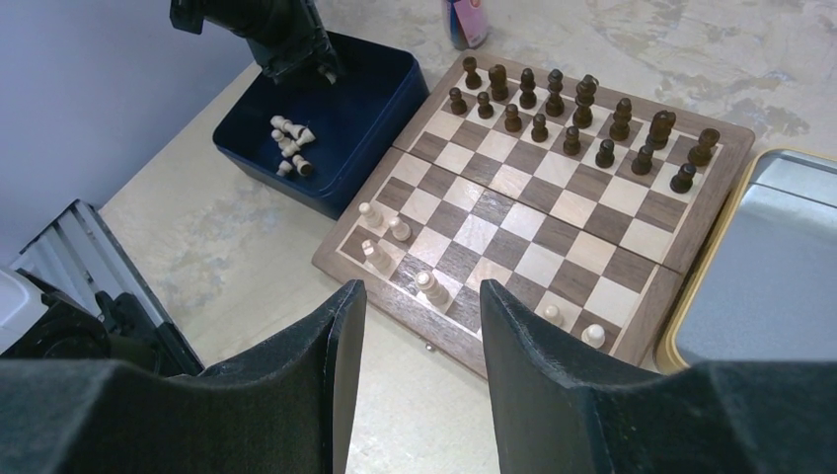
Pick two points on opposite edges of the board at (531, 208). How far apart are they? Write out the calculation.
True size ~ 28.4 cm
Edges: (398, 139), (679, 285)
Apparent size = sqrt((679 - 398)**2 + (285 - 139)**2) = 317 px
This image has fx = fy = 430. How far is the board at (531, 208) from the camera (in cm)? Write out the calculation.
Depth = focal length * true size / apparent size = 430 * 28.4 / 317 = 38.5 cm
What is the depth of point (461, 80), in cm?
45.2
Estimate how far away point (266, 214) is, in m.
0.484
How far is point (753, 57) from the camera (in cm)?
40.1
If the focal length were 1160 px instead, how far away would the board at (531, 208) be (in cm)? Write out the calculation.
Depth = focal length * true size / apparent size = 1160 * 28.4 / 317 = 103.9 cm
